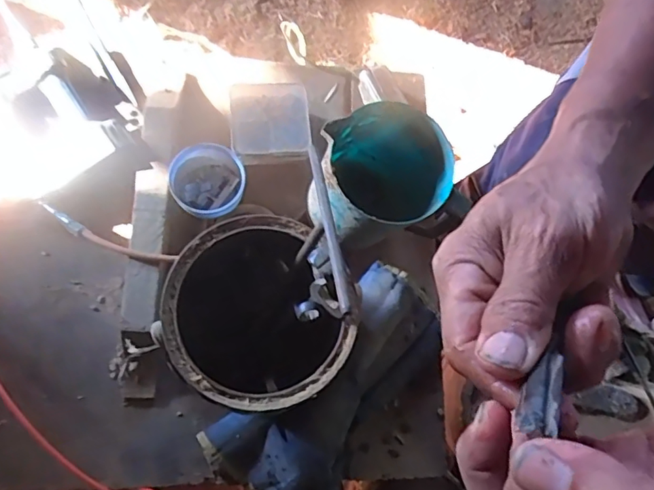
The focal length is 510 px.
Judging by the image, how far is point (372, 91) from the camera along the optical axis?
2.444 ft

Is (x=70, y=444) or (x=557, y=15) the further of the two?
(x=557, y=15)

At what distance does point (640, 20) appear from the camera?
0.901 feet

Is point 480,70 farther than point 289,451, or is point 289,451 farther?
point 480,70

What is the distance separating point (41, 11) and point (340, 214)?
1183 millimetres

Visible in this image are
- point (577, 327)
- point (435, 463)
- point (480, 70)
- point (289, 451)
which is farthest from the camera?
point (480, 70)

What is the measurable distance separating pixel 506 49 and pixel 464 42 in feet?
0.340

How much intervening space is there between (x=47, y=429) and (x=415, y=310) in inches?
19.22

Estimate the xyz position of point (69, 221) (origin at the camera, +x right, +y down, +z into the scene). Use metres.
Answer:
(-0.331, -0.030, 0.658)

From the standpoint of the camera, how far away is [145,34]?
1251mm

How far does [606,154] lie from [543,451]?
145 millimetres

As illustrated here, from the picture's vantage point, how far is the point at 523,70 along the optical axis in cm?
124.3

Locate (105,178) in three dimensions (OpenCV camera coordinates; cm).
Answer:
(-29.9, -9.1, 69.5)

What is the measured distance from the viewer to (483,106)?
4.029ft

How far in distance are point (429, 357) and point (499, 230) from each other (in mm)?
527

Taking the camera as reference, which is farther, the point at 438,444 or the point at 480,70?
the point at 480,70

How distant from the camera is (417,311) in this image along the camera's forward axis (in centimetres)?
69.3

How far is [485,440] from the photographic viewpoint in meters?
0.188

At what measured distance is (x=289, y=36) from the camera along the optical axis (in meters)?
0.874

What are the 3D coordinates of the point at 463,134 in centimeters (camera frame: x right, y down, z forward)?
(32.4, -26.4, 122.1)

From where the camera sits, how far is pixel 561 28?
49.41 inches

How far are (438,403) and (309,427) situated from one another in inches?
7.85

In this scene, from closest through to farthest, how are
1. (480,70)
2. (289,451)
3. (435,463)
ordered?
1. (289,451)
2. (435,463)
3. (480,70)
